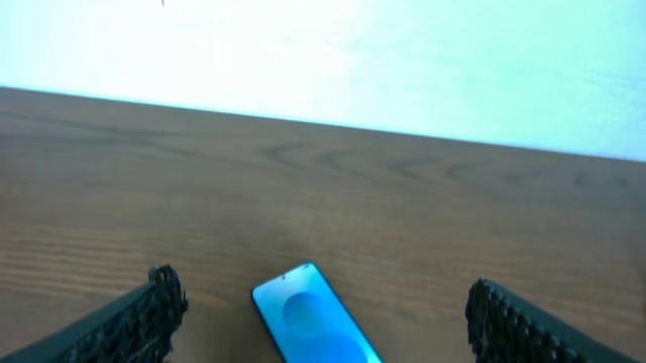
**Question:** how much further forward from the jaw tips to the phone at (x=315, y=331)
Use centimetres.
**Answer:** 14.3 centimetres

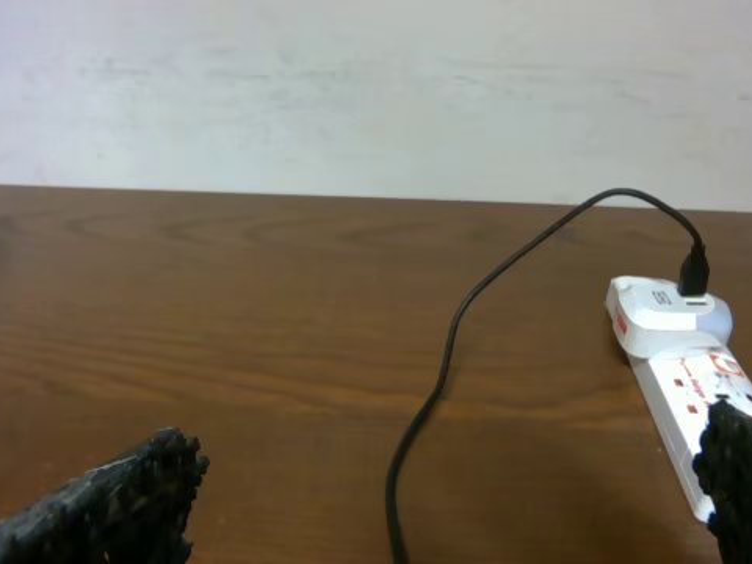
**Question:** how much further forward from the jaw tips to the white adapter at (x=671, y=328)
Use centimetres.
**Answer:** 20.9 centimetres

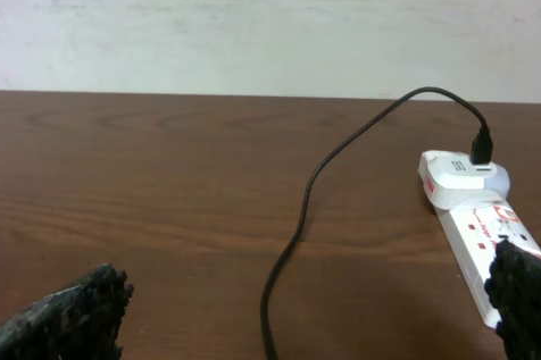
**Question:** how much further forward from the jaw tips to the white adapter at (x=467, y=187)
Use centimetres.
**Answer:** 21.0 centimetres

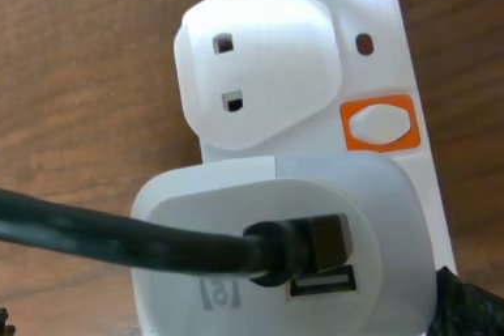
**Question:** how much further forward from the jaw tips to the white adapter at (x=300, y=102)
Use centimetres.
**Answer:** 4.8 centimetres

